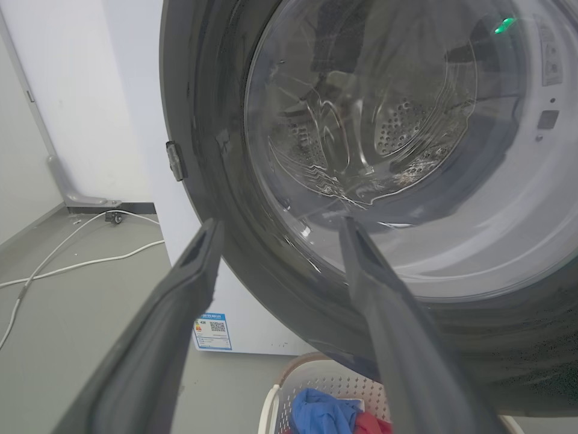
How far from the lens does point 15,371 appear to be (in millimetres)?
605

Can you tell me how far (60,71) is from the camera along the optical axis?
0.882m

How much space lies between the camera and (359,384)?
472 millimetres

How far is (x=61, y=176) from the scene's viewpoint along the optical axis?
41.91 inches

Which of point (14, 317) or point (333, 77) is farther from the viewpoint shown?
point (14, 317)

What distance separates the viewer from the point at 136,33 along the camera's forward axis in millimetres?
305

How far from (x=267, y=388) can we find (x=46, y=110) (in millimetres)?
1110

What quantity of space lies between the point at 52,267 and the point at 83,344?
383 millimetres

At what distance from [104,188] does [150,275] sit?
479mm

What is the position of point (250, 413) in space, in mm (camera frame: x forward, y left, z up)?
(525, 68, -350)

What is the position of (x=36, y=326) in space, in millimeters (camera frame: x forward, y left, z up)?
(708, 628, -273)

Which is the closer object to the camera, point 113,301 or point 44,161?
point 113,301

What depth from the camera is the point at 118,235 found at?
1029 millimetres

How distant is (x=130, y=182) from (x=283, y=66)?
94.6 centimetres

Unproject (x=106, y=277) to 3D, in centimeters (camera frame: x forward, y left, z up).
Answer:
(85.4, 53.4, -17.8)

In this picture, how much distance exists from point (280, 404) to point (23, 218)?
105.4cm

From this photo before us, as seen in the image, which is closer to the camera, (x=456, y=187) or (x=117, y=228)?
(x=456, y=187)

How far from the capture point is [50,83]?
0.904 meters

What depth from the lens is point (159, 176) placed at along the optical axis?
0.393 metres

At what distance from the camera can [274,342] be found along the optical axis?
565 millimetres

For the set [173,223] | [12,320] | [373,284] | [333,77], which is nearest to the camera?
[373,284]

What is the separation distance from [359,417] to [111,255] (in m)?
0.861

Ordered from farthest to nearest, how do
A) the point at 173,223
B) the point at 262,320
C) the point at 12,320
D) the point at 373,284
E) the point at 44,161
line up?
the point at 44,161
the point at 12,320
the point at 262,320
the point at 173,223
the point at 373,284
